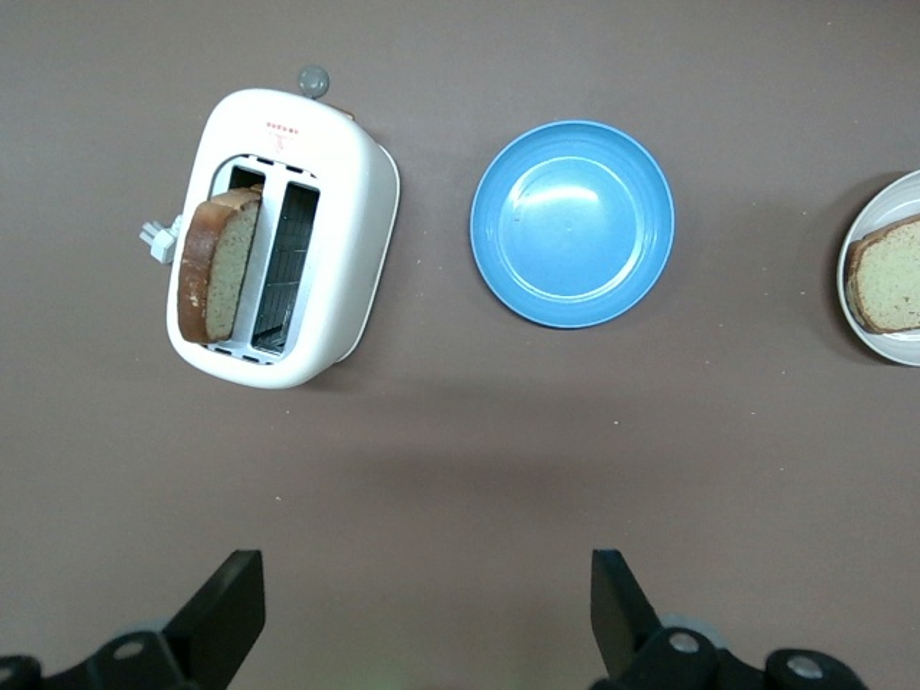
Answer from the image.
Of the gripper's left or right sides in the wrist camera view, which one has the bread slice at (222, 229)?

left

Relative to the toaster at (327, 178), is a rightward gripper move in the camera view a move toward or away from it?

away from

As the wrist camera sees it, which direction, right or left, brings the gripper toward contact with the bread slice at (222, 229)?

left

